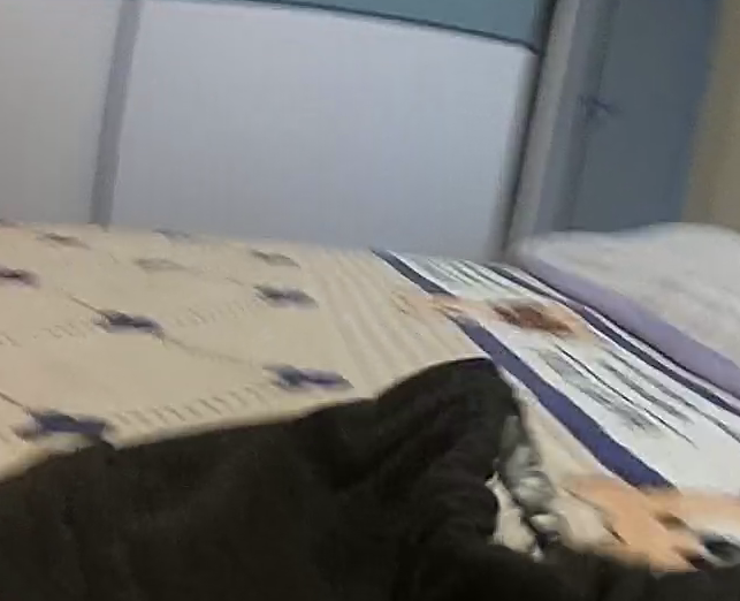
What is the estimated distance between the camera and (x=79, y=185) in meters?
1.78

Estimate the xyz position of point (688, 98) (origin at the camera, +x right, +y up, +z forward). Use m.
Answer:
(1.094, 0.764, 2.898)

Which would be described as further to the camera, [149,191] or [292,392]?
[149,191]

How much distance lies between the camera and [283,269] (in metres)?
1.11

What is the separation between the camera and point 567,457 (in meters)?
0.54

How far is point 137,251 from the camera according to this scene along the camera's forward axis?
3.766 feet

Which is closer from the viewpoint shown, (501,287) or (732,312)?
(732,312)

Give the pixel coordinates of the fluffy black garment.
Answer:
(121, 599)

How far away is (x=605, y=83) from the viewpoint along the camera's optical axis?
288.2 cm

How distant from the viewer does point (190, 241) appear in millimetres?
1293

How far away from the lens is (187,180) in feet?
5.91

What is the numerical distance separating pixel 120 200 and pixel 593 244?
1.00m

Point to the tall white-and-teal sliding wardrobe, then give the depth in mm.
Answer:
[213, 35], 1752 mm

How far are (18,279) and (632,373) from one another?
2.166ft

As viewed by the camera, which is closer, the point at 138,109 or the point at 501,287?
the point at 501,287

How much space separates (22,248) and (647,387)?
0.81 meters

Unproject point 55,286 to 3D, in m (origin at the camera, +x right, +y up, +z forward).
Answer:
(-0.339, 0.029, 0.891)

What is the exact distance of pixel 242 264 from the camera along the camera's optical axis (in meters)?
1.13

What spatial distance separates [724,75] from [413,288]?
2000 mm
